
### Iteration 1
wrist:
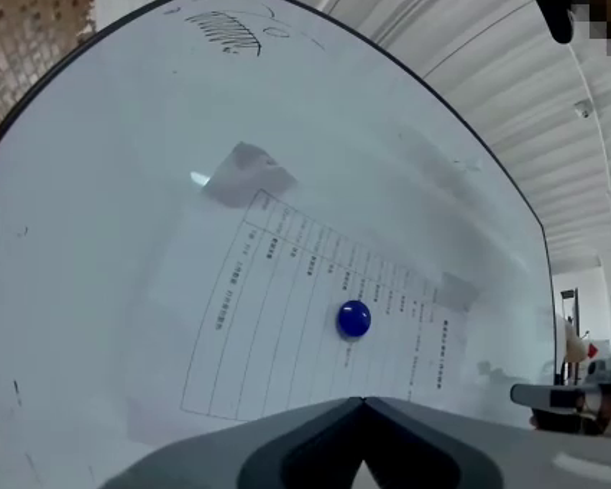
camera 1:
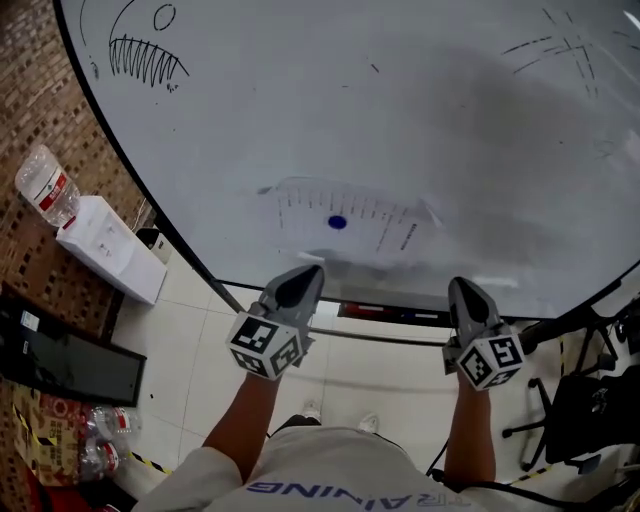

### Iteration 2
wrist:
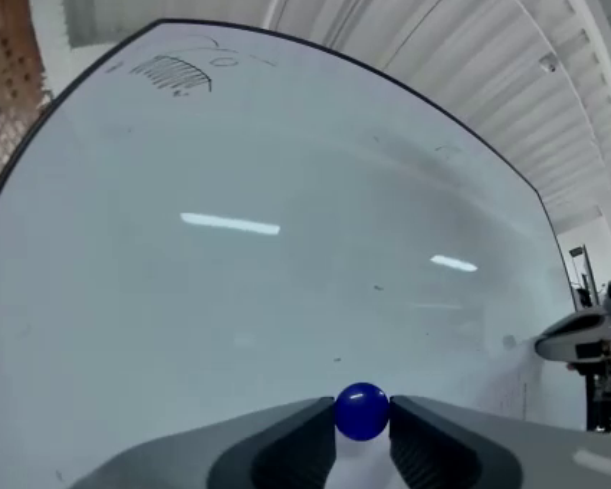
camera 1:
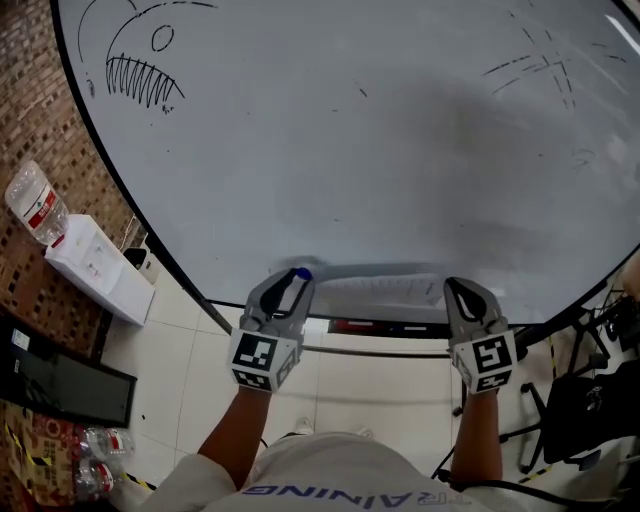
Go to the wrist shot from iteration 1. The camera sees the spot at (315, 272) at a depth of 15.9 centimeters.
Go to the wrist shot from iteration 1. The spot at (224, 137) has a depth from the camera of 16.7 centimeters.
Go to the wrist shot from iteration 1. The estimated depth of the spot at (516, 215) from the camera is 40.6 centimeters.
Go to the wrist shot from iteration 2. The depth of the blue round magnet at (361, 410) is 8.9 centimeters.
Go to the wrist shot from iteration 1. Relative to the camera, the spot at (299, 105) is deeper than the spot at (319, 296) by 5.4 centimeters.
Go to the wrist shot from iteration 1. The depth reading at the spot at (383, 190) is 21.6 centimeters.
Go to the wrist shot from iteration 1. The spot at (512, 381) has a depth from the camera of 21.6 centimeters.
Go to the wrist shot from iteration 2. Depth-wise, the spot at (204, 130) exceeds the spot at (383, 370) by 4.8 centimeters.
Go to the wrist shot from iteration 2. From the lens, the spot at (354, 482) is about 9.5 centimeters away.
